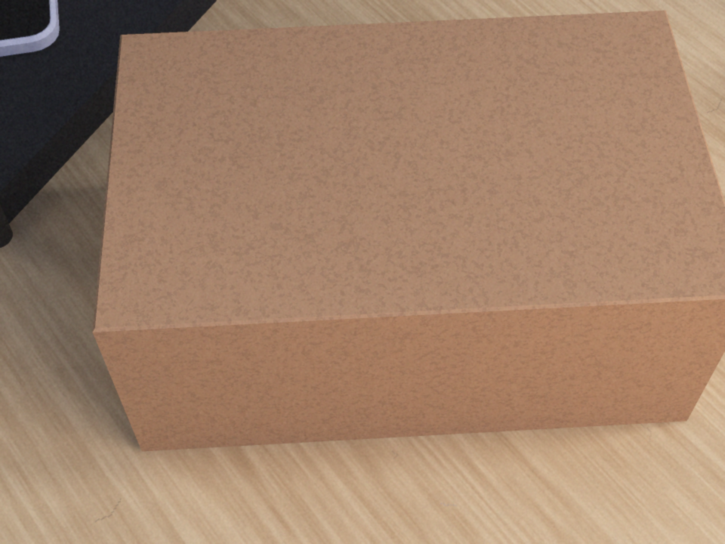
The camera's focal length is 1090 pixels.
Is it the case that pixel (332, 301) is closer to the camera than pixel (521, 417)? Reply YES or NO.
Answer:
YES
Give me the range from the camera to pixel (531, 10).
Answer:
476 mm
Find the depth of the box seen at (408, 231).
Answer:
313 mm
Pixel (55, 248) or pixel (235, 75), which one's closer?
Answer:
pixel (235, 75)
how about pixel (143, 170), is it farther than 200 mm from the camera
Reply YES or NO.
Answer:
YES
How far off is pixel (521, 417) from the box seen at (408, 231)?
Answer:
82 mm
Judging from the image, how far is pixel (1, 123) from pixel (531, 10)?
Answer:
228 mm
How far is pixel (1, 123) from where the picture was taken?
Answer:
418 mm
